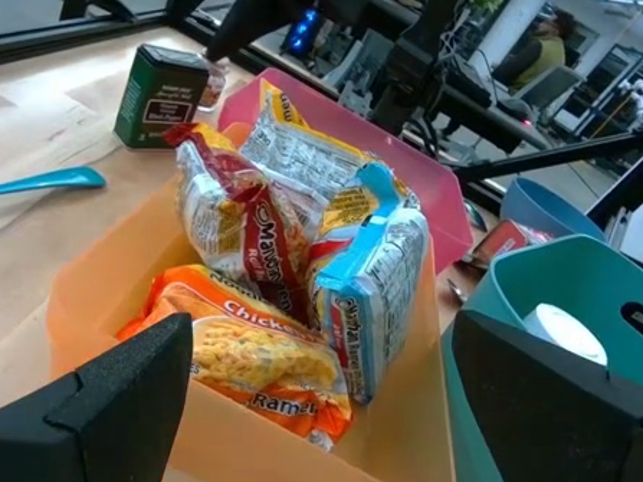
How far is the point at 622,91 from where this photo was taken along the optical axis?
4440 mm

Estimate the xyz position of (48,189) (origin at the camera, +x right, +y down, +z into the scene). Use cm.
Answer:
(-18.7, -3.6, 30.2)

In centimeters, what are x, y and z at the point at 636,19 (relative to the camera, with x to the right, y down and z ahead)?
(274.5, -194.2, 433.4)

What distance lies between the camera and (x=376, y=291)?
0.722 ft

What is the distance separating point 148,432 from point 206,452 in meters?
0.135

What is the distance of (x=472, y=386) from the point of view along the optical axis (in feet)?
0.328

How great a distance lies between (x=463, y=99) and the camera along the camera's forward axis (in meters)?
1.156

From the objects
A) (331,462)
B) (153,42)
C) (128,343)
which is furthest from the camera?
(153,42)

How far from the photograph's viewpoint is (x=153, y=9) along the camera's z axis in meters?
0.651

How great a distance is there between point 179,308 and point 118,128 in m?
0.239

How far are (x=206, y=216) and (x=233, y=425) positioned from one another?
0.116 meters

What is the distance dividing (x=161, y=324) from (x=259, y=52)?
72.8 centimetres

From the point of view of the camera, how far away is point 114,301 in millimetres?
221

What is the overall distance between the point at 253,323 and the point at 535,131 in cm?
123.1

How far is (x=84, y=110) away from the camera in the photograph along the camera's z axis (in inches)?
15.74

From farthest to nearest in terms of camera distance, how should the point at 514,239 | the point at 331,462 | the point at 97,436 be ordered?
the point at 514,239 > the point at 331,462 > the point at 97,436

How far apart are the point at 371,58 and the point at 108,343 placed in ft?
5.939

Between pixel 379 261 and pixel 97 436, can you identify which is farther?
pixel 379 261

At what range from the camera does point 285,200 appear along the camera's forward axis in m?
0.265

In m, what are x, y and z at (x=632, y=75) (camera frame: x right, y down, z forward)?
(2.768, -1.482, 4.417)

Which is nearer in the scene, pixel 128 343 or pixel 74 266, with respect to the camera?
pixel 128 343

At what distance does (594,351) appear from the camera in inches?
10.21

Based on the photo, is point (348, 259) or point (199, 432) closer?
point (199, 432)
